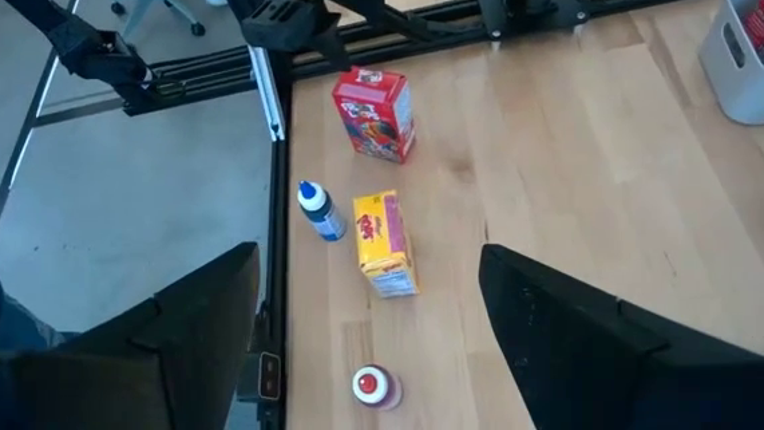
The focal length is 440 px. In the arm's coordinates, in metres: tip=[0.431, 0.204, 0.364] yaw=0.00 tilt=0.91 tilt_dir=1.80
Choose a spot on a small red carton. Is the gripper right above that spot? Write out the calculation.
Small red carton: at (369, 91)
Going straight down, the gripper lands at: (455, 392)
Offset right in the picture ≈ -0.045 m
Offset up in the picture ≈ 0.282 m
Picture right, in the arm's axes = (cos(yaw), sin(yaw)) = (cos(0.00), sin(0.00)) = (1.000, 0.000)
Picture up, in the arm's axes = (-sin(yaw), cos(yaw)) = (0.000, 1.000)
Move = offset right × picture right + offset up × picture up = -0.045 × (1.000, 0.000) + 0.282 × (0.000, 1.000) = (-0.045, 0.282) m
Target = tip + move = (0.431, 0.204) + (-0.045, 0.282) = (0.386, 0.486) m
Length of the move = √((-0.045)² + 0.282²) = 0.286 m
Lined up (within 0.02 m)? 0.286 ≥ 0.02, so no
